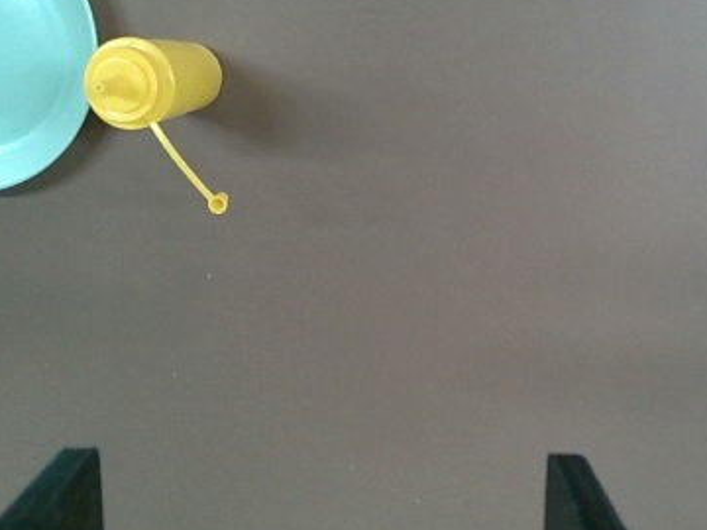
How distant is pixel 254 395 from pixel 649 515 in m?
0.321

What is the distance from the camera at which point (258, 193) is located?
0.544 metres

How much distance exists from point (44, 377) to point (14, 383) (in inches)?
0.94

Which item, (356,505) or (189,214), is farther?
(356,505)

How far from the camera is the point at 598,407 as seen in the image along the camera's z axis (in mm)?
579

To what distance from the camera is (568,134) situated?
52.2 cm

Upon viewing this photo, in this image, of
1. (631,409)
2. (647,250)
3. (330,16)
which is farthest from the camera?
(631,409)

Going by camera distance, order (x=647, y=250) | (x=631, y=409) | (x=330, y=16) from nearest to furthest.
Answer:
(x=330, y=16)
(x=647, y=250)
(x=631, y=409)

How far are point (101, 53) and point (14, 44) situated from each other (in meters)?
0.186

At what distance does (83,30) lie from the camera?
0.503 metres

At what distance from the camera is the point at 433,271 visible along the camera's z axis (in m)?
0.555

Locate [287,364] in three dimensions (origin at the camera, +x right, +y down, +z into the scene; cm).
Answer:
(-4.9, 7.3, 58.1)

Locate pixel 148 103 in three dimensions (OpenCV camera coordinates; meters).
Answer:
(-0.106, -0.084, 0.391)

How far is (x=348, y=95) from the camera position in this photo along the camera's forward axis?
0.521m

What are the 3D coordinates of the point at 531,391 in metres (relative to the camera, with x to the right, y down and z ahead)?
(0.134, 0.094, 0.578)

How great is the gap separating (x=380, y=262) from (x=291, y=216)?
0.235 feet

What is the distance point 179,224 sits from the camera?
55.5 centimetres

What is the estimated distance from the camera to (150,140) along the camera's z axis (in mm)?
538

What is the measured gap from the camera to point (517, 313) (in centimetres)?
56.1

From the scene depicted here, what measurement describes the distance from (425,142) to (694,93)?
19.0 cm

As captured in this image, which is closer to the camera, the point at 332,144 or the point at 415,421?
the point at 332,144

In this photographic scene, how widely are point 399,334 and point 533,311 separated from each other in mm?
100

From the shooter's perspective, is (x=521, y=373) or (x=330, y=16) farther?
(x=521, y=373)
